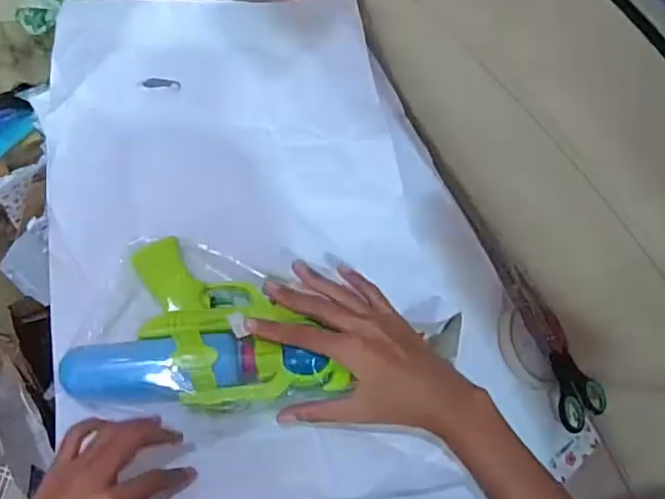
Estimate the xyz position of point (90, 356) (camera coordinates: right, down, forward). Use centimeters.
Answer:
(-18.7, 8.3, 45.0)

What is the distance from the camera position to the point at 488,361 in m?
0.547

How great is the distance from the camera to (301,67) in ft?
1.973

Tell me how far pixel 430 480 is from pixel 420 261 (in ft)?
0.644

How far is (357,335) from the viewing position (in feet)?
1.469

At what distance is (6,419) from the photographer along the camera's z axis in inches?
45.04

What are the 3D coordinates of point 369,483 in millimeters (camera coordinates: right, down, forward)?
(33, 173, 441)

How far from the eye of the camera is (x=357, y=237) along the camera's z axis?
1.864ft

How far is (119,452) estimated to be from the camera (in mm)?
369

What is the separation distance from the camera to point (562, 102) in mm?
479

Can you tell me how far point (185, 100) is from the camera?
22.61 inches

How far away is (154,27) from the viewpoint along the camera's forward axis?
57.4 centimetres

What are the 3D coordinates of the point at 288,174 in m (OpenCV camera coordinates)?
(-0.040, -0.070, 0.580)
